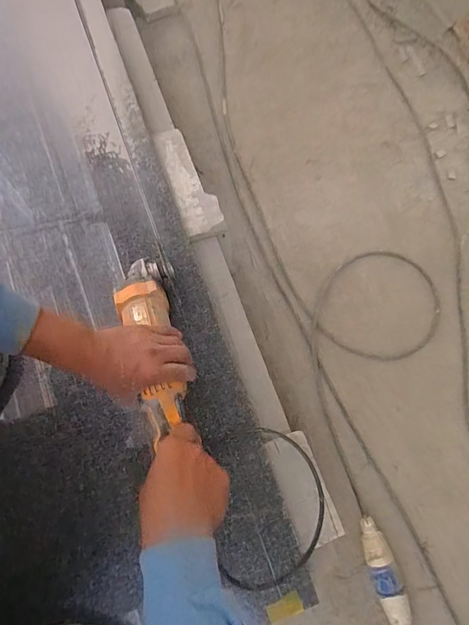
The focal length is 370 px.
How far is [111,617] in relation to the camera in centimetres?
46.4

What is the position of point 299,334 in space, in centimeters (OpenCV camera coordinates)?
(14.1, 5.0, 81.5)

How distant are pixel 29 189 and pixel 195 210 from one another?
0.305 meters

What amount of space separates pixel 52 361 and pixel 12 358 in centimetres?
24.5

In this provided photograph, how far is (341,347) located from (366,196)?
0.392 meters

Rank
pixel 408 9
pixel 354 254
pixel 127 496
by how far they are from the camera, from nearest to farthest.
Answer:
1. pixel 127 496
2. pixel 354 254
3. pixel 408 9

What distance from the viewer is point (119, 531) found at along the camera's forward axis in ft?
1.660

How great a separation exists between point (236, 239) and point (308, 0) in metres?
0.835

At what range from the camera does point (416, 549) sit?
0.697 m

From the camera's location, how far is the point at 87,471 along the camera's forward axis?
20.97 inches

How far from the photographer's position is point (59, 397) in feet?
1.856

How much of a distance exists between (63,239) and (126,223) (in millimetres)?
112

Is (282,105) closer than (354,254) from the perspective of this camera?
No

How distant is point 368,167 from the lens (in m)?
0.984

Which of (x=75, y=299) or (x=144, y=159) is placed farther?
(x=144, y=159)

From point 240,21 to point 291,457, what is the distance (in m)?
1.179

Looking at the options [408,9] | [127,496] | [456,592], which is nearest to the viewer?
[127,496]

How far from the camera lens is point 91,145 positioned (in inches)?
28.51

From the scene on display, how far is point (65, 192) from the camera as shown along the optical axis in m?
0.702

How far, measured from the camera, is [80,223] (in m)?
0.674

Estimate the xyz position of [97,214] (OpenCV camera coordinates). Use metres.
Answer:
(-0.244, -0.172, 0.681)

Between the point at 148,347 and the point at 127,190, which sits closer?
the point at 148,347

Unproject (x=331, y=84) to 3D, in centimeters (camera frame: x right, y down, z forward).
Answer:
(26.2, -61.3, 107.5)
